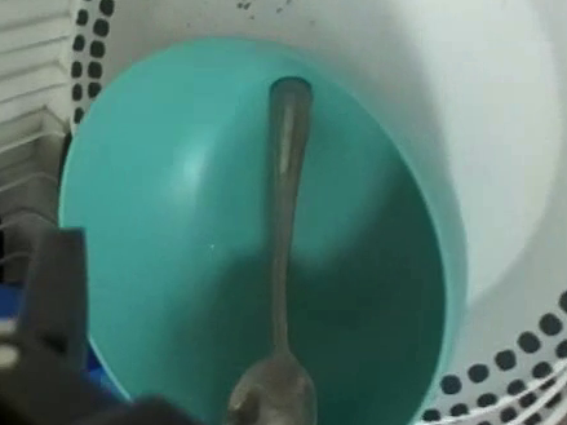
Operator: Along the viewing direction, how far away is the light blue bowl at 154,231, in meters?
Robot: About 0.432 m.
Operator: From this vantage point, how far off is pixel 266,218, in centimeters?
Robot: About 43.3 cm.
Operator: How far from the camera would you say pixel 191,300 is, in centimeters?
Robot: About 43.9 cm.
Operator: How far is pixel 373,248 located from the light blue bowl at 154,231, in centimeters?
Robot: About 10.3 cm.
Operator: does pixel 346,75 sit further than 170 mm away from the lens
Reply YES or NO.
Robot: YES.
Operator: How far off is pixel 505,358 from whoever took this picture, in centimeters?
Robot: About 37.8 cm.
